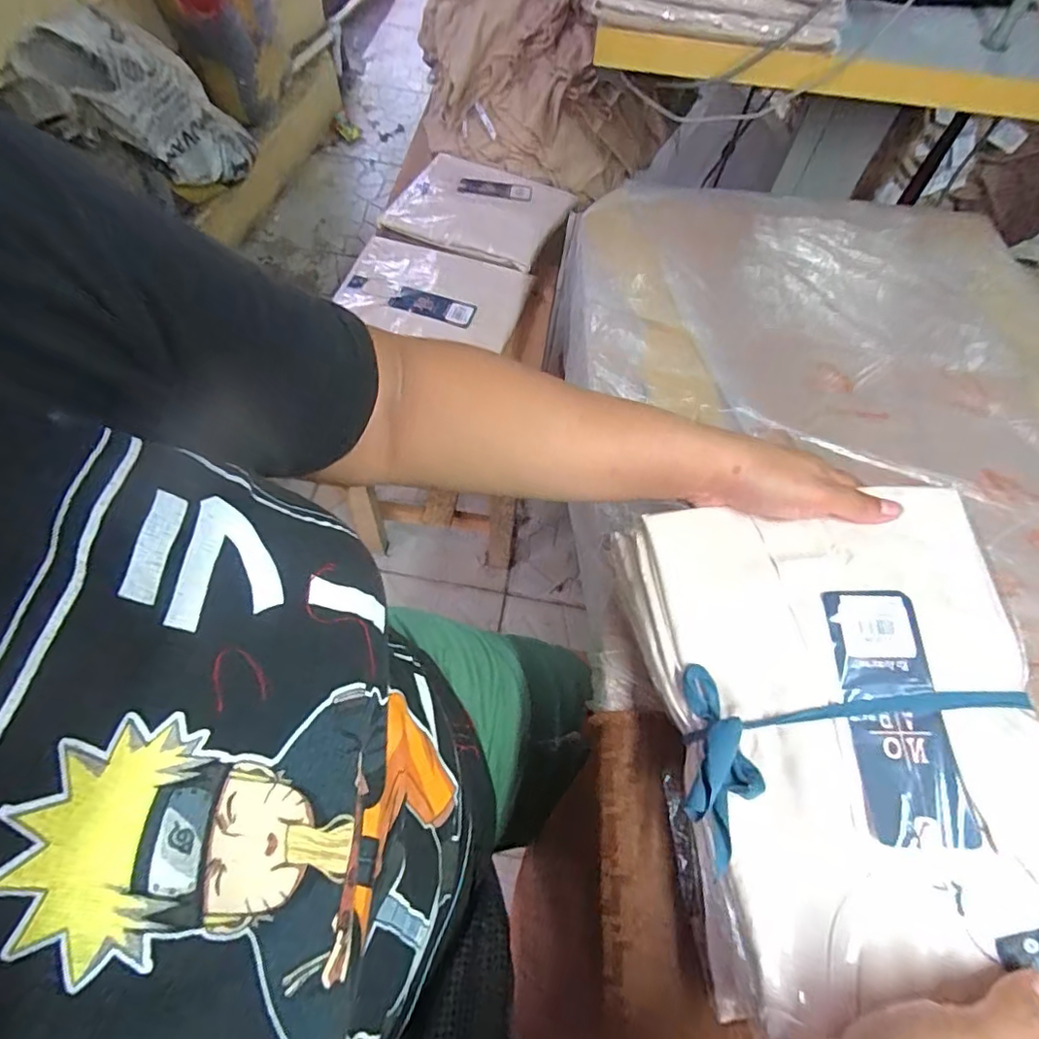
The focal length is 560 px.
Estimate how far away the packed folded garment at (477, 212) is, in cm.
90.0
